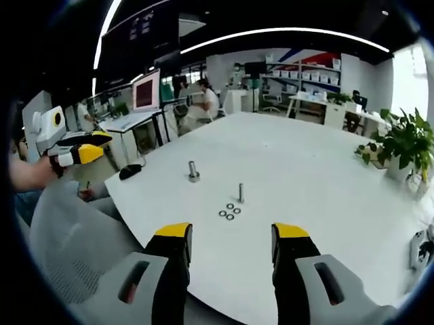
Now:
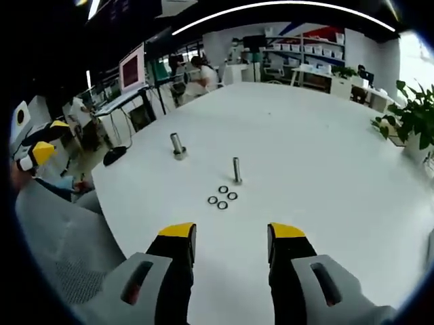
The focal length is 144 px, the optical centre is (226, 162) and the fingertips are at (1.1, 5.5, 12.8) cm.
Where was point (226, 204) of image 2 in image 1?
[233, 216]
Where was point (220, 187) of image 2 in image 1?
[228, 204]
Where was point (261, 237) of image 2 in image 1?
[263, 245]
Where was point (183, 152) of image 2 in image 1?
[197, 176]
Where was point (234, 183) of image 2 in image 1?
[238, 201]
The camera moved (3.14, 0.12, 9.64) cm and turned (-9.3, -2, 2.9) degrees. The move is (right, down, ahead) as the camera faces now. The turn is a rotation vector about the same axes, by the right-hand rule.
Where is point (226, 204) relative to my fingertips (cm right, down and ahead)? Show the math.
In image 1: (233, 216)
Lens distortion: small
Without the rotation = (233, 216) rotated by (9.3, 2, -2.9) degrees = (240, 190)
Shift in x = 240 - 226 = 14 px
Pixels from centre = 240 - 226 = 14 px
Depth = (focal length · move right - pixels from centre · move ahead) / shift = (144 · 3.14 - 14 · 9.64) / 14 = (452.16 - 134.96) / 14 = 317.2 / 14 = 22.7 cm
Right of the camera ≈ 0.0 cm
Down from the camera ≈ 6.9 cm
Offset = (right, down, depth) - fingertips = (0.0, 6.9, 22.7) - (1.1, 5.5, 12.8) = (-1.1, 1.4, 9.9) cm
Would the fingertips close on that exact spot? no
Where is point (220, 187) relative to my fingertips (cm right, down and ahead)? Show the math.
In image 1: (228, 204)
Lens distortion: small
Without the rotation = (228, 204) rotated by (9.3, 2, -2.9) degrees = (234, 179)
Shift in x = 234 - 220 = 14 px
Pixels from centre = 234 - 226 = 8 px
Depth = (focal length · move right - pixels from centre · move ahead) / shift = (144 · 3.14 - 8 · 9.64) / 14 = (452.16 - 77.12) / 14 = 375.04 / 14 = 26.8 cm
Right of the camera ≈ -1.1 cm
Down from the camera ≈ 4.9 cm
Offset = (right, down, depth) - fingertips = (-1.1, 4.9, 26.8) - (1.1, 5.5, 12.8) = (-2.2, -0.6, 14.0) cm
Would the fingertips close on that exact spot? no
